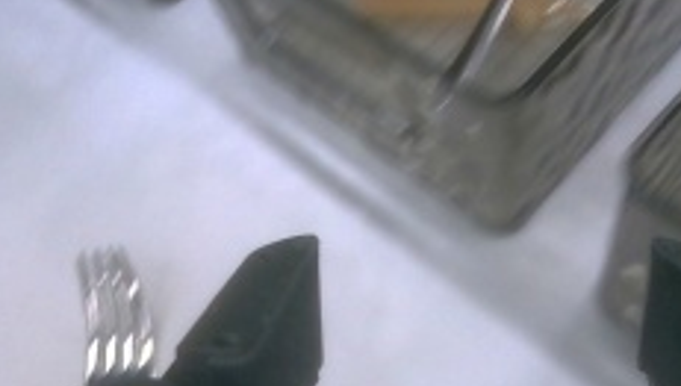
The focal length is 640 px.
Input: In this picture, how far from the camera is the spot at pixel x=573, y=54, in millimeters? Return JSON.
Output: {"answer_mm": 163}
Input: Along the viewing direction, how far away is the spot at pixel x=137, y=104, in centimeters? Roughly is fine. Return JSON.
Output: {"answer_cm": 29}
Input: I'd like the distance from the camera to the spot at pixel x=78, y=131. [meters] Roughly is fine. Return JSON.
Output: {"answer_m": 0.29}
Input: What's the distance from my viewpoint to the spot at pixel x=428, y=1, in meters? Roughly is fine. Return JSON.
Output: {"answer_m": 0.27}
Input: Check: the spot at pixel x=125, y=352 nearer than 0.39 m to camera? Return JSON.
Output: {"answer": true}
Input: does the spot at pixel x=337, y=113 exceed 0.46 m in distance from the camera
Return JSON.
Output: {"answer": false}
